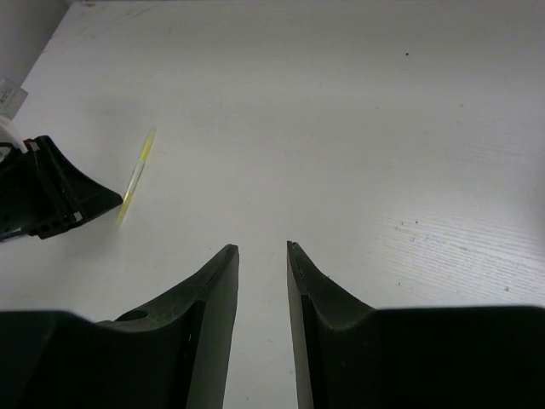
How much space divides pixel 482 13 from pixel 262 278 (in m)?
0.39

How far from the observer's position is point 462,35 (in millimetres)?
378

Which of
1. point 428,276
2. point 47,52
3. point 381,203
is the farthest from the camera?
point 47,52

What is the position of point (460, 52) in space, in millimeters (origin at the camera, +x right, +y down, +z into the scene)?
(208, -172, 371)

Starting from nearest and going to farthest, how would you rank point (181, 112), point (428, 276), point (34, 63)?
point (428, 276) < point (181, 112) < point (34, 63)

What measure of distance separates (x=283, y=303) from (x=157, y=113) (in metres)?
0.33

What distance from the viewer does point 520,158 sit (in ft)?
1.04

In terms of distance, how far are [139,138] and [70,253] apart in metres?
0.18

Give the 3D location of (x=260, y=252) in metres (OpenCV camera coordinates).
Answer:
(-0.015, 0.049, 0.366)

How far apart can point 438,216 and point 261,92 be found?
26.4 cm

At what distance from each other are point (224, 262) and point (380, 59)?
0.38m

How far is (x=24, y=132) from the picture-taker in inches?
22.50

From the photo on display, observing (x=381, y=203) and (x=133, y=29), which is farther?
(x=133, y=29)

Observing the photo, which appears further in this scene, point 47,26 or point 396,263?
point 47,26

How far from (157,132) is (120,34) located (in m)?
0.25

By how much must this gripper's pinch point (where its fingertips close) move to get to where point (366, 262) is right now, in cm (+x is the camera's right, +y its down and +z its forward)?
(9.5, 3.4, 17.9)

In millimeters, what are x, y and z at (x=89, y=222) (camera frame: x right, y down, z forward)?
(-251, 22, 456)

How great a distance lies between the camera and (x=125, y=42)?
56.9 cm

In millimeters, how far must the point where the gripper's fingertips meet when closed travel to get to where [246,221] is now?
236

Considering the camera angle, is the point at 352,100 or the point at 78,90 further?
the point at 78,90

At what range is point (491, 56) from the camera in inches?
14.12

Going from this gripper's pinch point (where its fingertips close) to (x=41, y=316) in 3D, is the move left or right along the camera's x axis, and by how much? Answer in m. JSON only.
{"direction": "left", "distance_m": 0.019}

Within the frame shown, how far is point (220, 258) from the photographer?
0.12m

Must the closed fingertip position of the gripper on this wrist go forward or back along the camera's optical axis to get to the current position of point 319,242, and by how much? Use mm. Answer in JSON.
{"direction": "forward", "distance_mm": 200}

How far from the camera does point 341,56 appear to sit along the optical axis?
42.0cm

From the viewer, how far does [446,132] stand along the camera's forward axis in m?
0.35

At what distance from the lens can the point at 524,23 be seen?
1.181 ft
